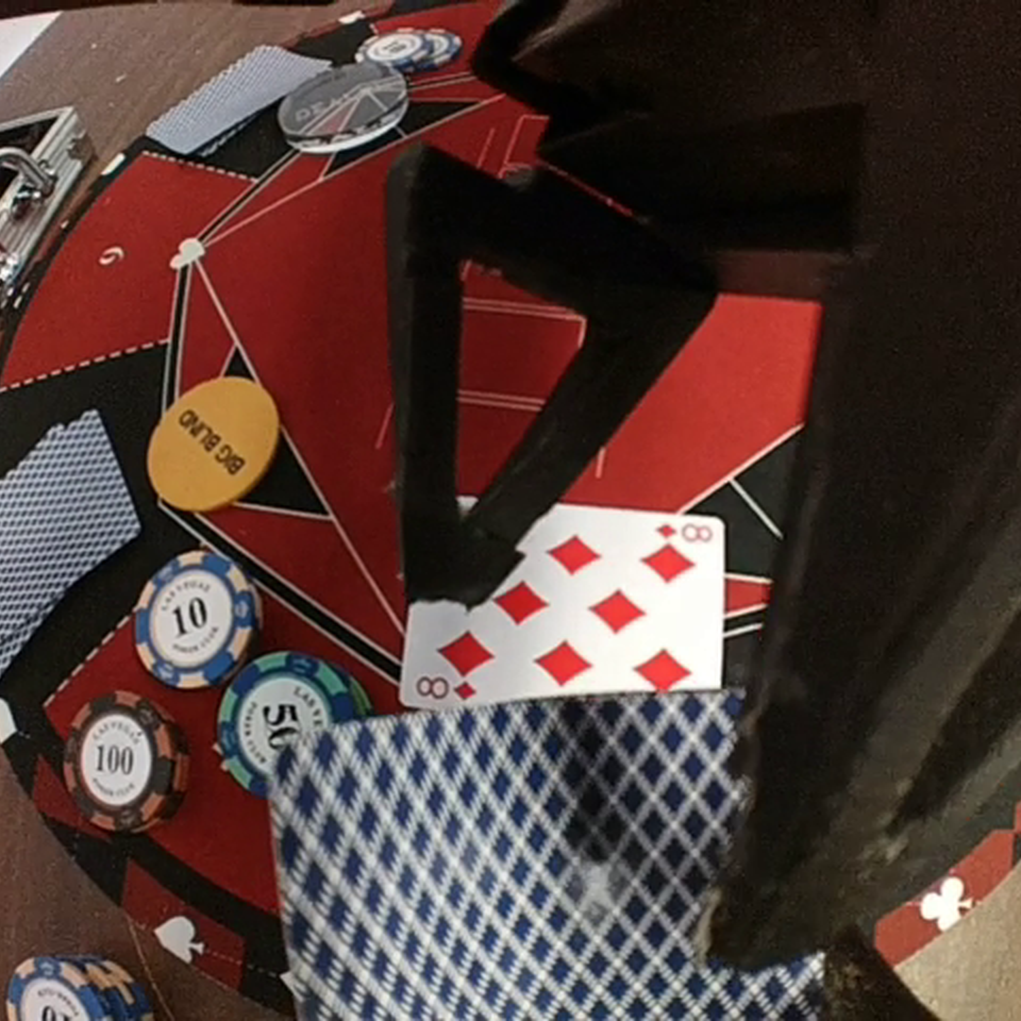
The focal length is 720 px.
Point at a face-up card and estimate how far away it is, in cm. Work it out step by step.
Location: (607, 607)
Edges: (409, 612), (721, 591)
Size in pixels = √((721 - 409)² + (612 - 591)²) = 313 px
True size ≈ 8.6 cm
Distance = focal length · true size / size in pixels = 720 · 8.6 / 313 = 19.8 cm
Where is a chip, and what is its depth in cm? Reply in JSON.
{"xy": [196, 617], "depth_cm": 17.6}
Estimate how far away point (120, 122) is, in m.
0.283
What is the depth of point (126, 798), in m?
0.156
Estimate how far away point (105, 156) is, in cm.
27.1
